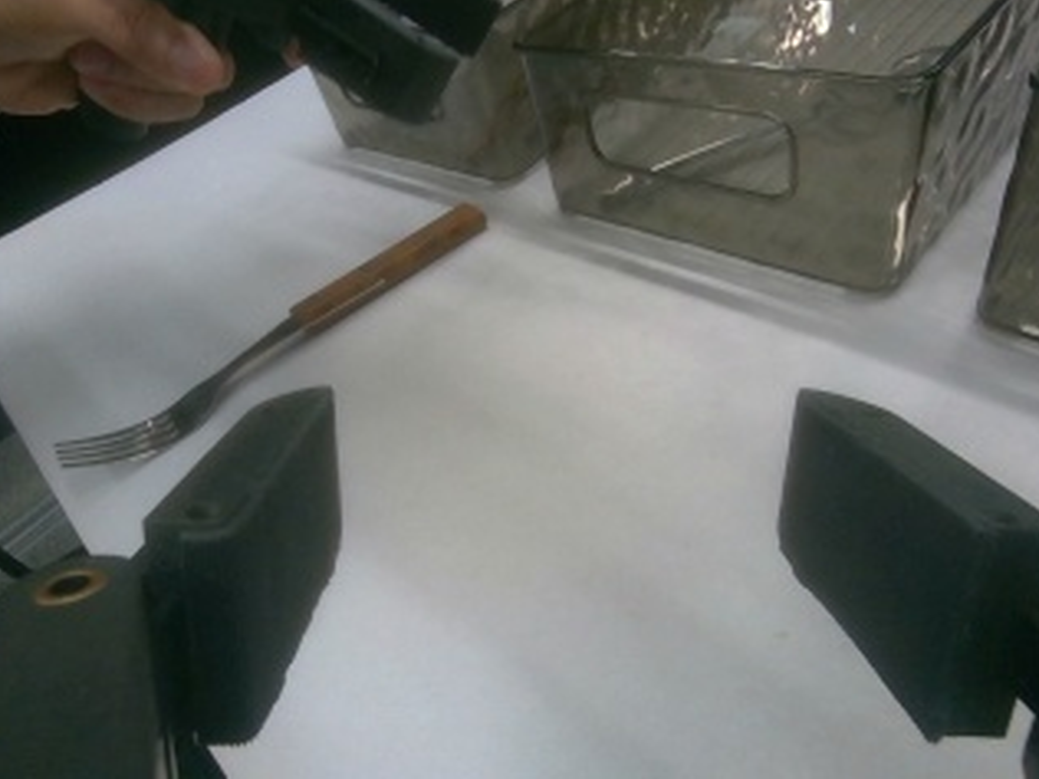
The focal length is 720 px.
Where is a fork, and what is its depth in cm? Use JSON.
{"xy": [146, 438], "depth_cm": 28.3}
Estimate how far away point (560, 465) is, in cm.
22.5
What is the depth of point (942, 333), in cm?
22.3
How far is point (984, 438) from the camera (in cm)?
19.5
